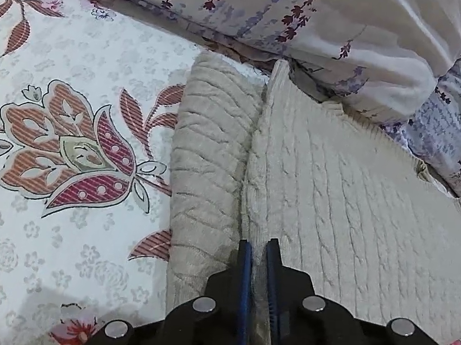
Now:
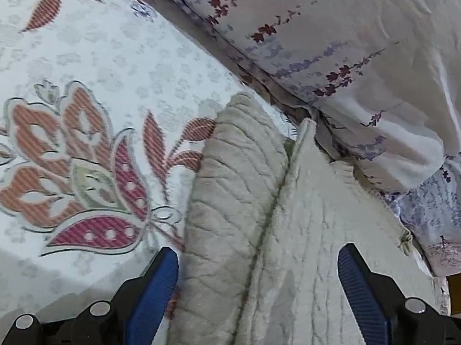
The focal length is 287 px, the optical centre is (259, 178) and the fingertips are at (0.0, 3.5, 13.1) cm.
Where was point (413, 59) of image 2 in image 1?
out of view
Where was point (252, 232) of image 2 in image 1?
[234, 168]
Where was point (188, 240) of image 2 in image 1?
[172, 185]
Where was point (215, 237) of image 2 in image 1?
[194, 175]
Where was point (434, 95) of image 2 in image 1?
[393, 9]
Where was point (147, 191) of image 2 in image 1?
[130, 151]
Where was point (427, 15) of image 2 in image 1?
out of view
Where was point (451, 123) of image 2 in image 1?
[425, 37]
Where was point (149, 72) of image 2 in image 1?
[117, 59]
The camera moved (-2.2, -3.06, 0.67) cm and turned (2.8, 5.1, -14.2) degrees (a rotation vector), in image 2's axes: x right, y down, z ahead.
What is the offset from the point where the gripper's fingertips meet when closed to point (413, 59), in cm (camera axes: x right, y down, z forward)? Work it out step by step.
In image 1: out of view, so can't triangulate
Estimated depth ≈ 17.7 cm
Right of the camera ≈ 11.4 cm
Down from the camera ≈ -8.8 cm
From the fingertips = (right, down, depth) − fingertips = (11.4, -8.8, 17.7) − (0.0, 3.5, 13.1) = (11.4, -12.3, 4.6) cm
Between the fingers? no
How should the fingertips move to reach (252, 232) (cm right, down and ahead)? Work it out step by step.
In image 1: (234, 168)
Lens distortion: small
Without the rotation = (234, 168) rotated by (-2.8, -5.1, 14.2) degrees = (210, 173)
Shift in y = 173 − 232 = -59 px
Pixels from centre = 173 − 178 = -5 px
Depth = (focal length × move down − pixels from centre × move ahead) / shift = (287 × (-3.06) − (-5) × 0.67) / (-59) = (-878.22 − (-3.35)) / (-59) = -874.87 / (-59) = 14.8 cm
Right of the camera = (x − centre x) × depth / focal length = (252 − 259) × 14.8 / 287 = -0.4 cm
Down from the camera = (y − centre y) × depth / focal length = (232 − 178) × 14.8 / 287 = 2.8 cm
From the fingertips = (right, down, depth) − fingertips = (-0.4, 2.8, 14.8) − (0.0, 3.5, 13.1) = (-0.4, -0.7, 1.7) cm
Between the fingers? no
